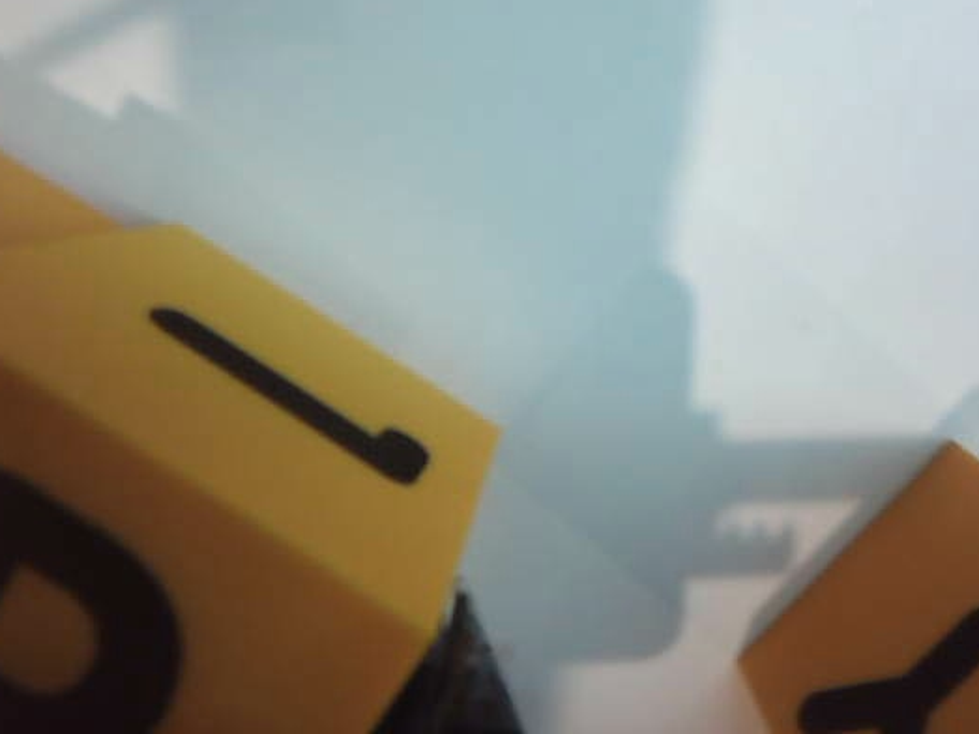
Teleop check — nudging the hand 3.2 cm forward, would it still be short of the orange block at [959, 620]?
Nope
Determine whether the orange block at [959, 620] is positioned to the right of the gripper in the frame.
Yep
